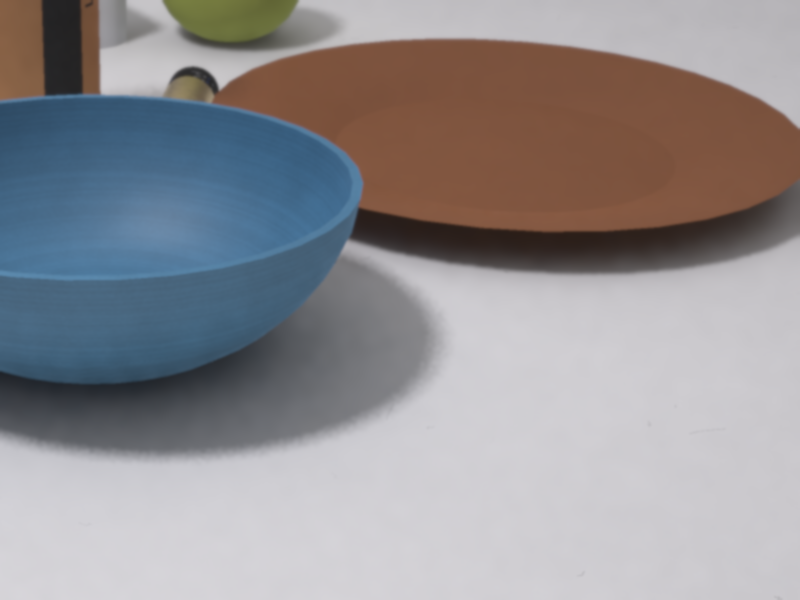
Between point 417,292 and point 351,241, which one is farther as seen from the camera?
point 351,241

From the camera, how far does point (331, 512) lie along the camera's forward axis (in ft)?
1.50

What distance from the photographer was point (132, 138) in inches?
23.47

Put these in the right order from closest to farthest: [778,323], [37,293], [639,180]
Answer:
[37,293], [778,323], [639,180]

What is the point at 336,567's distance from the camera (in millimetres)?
433

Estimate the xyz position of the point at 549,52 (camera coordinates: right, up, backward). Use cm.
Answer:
(6.6, 11.0, -79.9)

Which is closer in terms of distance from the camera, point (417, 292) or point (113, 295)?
point (113, 295)

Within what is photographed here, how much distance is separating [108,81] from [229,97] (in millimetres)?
88

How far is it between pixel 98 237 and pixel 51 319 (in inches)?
5.01

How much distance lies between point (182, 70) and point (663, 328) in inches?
10.08

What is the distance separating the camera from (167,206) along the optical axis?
23.31 inches

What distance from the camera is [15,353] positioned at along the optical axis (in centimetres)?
47.7

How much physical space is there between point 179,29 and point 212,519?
1.484 ft

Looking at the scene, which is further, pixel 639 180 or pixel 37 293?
pixel 639 180

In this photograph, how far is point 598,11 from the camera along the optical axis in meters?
0.93

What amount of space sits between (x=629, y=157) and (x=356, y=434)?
25.4 centimetres

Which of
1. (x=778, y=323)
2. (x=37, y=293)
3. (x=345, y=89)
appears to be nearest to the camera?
(x=37, y=293)

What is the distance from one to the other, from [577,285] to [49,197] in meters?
0.18

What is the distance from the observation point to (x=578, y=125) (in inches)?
29.20

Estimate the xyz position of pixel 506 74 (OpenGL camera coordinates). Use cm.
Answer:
(4.6, 9.8, -78.2)

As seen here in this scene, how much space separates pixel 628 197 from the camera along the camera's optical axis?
2.186 ft

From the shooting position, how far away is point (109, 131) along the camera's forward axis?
59.6cm

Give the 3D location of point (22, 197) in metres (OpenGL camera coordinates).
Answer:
(-0.123, 0.033, -0.585)
